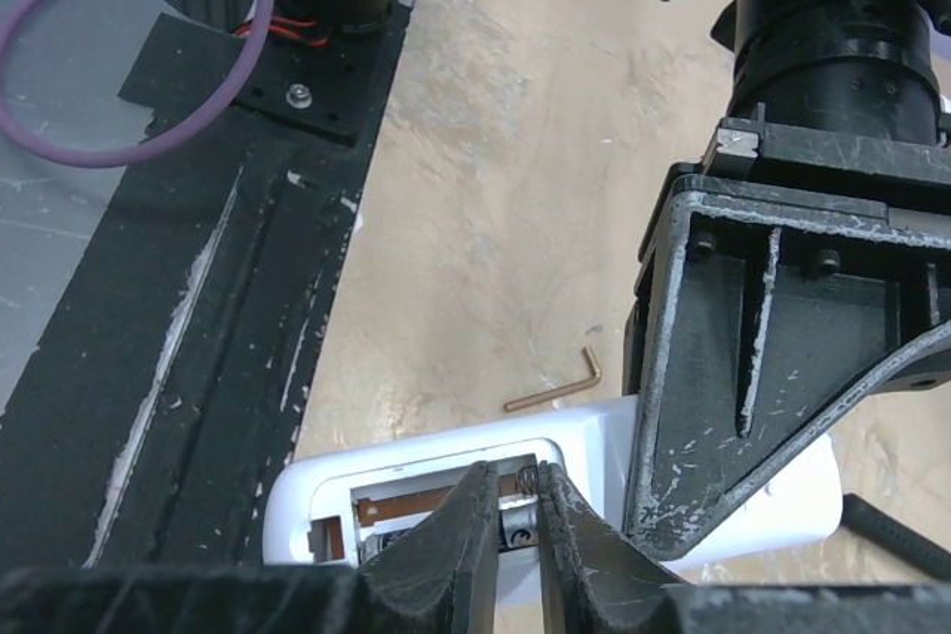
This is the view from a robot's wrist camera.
the remote located at x=309, y=499 left or right of hand:
left
jaw tip to the dark battery located at x=520, y=532 distance:
0.5 inches
